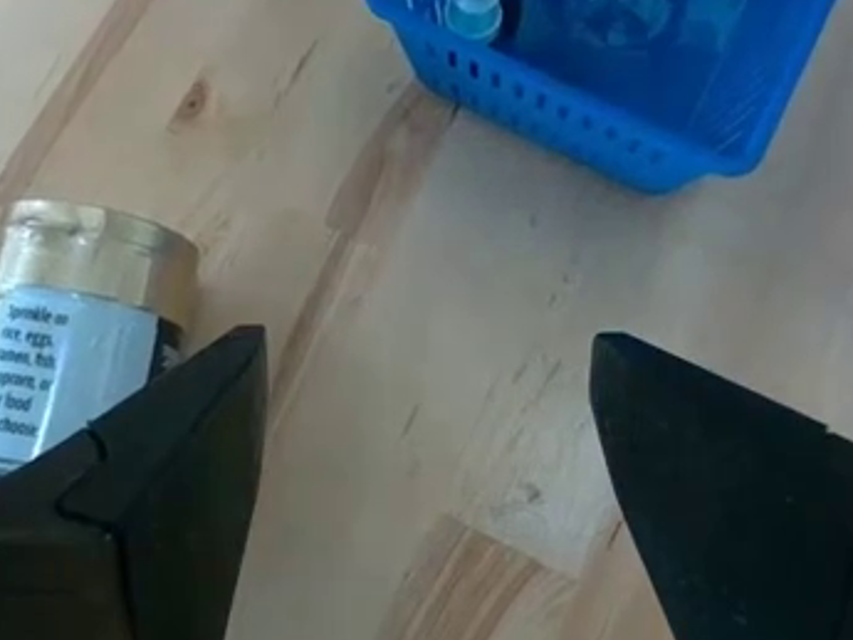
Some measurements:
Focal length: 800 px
the gold-lidded jar at [43, 364] lateral displacement (centimetres; use signs: + is left)	+9
the gold-lidded jar at [43, 364] above/below tool axis (wrist cam) (centimetres; count down as positive)	+4
TCP to the gold-lidded jar at [43, 364] along tool axis (centimetres)	7
